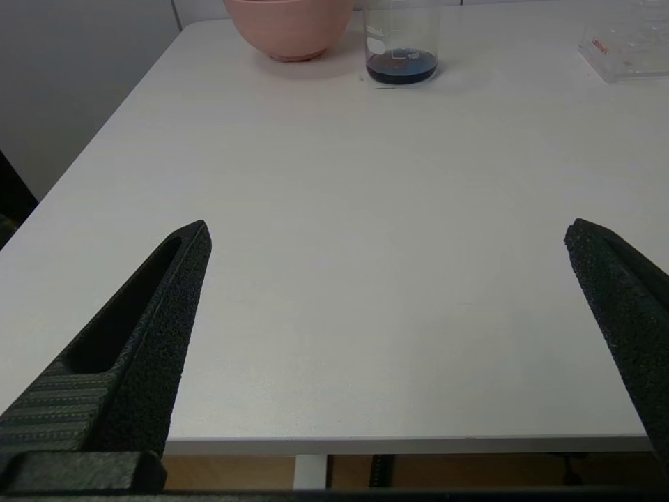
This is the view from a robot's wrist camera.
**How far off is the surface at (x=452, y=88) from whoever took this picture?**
43.5 cm

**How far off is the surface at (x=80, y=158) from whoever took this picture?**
40.8 cm

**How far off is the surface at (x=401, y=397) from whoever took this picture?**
22.2 cm

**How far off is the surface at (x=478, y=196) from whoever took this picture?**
32.1 cm

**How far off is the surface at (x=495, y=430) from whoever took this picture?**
20.4 cm

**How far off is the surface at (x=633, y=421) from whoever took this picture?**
20.1 cm

